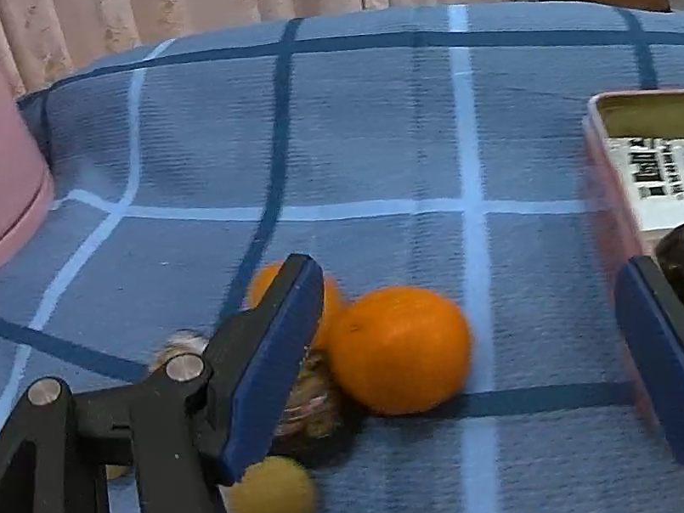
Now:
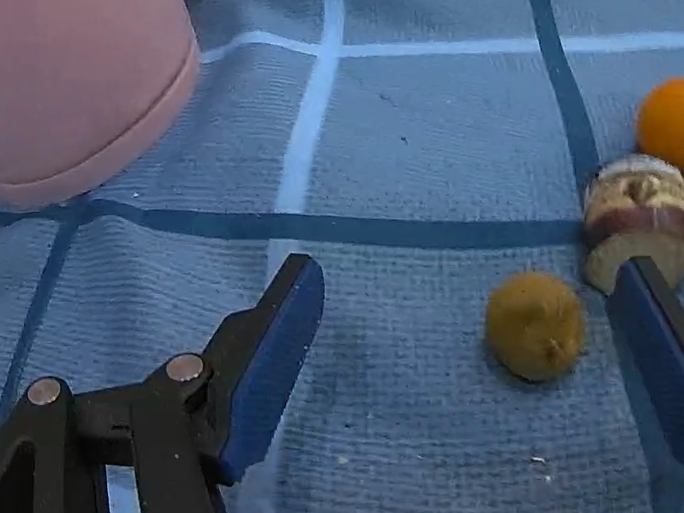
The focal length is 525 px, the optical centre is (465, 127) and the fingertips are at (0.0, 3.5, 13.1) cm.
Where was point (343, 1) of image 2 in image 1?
[140, 167]
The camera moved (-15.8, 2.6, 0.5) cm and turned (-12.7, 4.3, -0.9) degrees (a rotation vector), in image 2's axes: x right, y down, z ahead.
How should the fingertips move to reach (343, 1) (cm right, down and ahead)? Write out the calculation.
Match in image 1: (140, 167)
Lens distortion: too large to triangulate
Depth by eye ≈ 25.5 cm
Right of the camera ≈ -6.1 cm
Down from the camera ≈ -6.4 cm
Offset = (right, down, depth) - fingertips = (-6.1, -6.4, 25.5) - (0.0, 3.5, 13.1) = (-6.1, -9.9, 12.4) cm
Is that point where the fingertips would close? no
